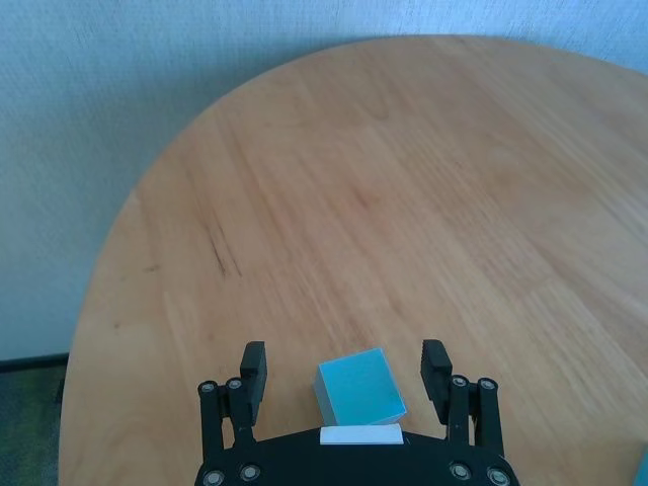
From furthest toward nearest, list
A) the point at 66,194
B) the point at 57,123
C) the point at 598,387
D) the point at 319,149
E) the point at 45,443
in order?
the point at 45,443 > the point at 66,194 > the point at 57,123 > the point at 319,149 > the point at 598,387

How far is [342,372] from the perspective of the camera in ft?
0.566

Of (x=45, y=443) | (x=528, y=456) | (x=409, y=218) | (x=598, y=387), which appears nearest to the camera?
(x=528, y=456)

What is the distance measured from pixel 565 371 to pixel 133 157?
18.49 inches

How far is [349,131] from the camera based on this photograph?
0.309 m

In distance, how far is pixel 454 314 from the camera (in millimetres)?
228

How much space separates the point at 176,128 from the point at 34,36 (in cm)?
14.3

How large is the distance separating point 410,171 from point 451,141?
5.3cm

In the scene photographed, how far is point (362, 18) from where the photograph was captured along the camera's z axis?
37.9 cm

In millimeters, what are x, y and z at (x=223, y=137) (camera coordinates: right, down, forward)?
(-71, -81, 293)

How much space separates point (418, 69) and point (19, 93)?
1.264 feet

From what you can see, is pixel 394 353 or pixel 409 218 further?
pixel 409 218

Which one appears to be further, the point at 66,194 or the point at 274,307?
the point at 66,194

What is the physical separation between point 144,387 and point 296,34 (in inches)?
13.33

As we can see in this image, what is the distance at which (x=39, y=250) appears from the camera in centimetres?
57.9

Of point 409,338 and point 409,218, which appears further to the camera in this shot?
point 409,218

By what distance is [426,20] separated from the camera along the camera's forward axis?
1.286ft

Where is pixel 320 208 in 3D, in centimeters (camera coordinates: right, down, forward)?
(0.1, -2.6, 26.3)

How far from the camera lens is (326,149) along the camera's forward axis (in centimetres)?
29.5

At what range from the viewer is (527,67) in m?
0.385

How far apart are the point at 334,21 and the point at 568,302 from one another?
0.316 metres

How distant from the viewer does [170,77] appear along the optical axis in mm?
395

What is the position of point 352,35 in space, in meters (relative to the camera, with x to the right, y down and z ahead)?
(0.033, -0.210, 0.392)
